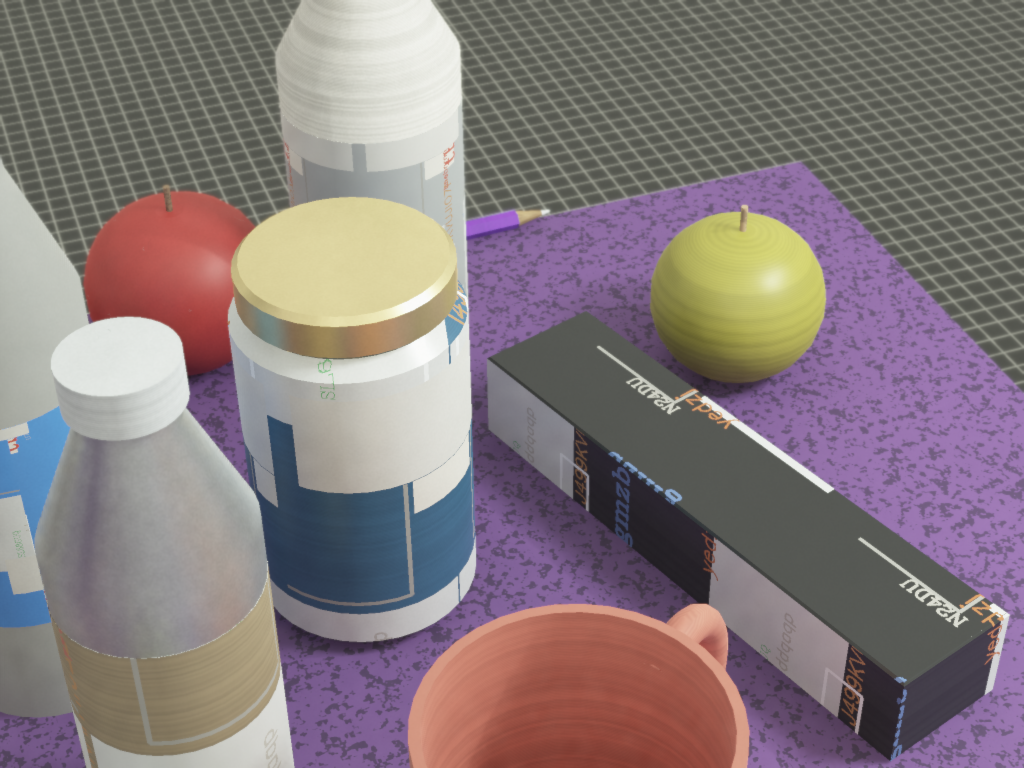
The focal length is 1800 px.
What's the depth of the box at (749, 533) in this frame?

I'd say 0.573 meters.

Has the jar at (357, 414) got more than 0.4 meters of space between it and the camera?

yes

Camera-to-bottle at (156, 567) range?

Around 0.425 meters.

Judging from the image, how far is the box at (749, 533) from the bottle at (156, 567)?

I get 0.217 meters.

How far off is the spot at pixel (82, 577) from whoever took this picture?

About 0.427 meters from the camera.

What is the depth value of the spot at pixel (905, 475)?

0.646 meters, roughly.

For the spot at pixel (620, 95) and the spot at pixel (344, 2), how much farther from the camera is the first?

I'd say 1.617 meters.

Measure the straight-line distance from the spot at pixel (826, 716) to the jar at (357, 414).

They're about 0.175 meters apart.

